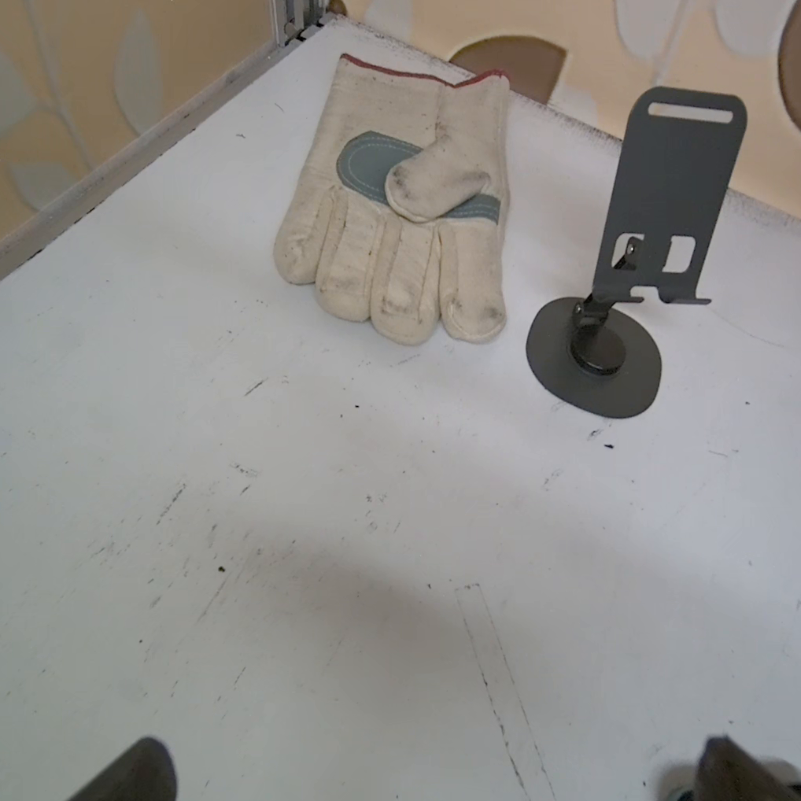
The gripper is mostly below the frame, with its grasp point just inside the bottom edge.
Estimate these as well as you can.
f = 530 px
Input: Up or down from the gripper's aim in the wrist cam: how far to the thin grey metal stand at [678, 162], in inches?
Output: up: 3.8 in
Input: need to line the fingers up with the cream work glove, which way, left or right?
Output: left
Input: How far must I translate sideways so my jaws align with the thin grey metal stand, in inches?
Output: right: 4.3 in
Input: Point the gripper at the cream work glove: going by the camera picture, up or down?
Output: up
Input: Along the approach direction, how far is the cream work glove past the fingertips, in inches?
Output: approx. 10.9 in
Input: What forward distance along the tool axis separates the fingertips from the thin grey metal stand, in inches?
Output: approx. 8.2 in
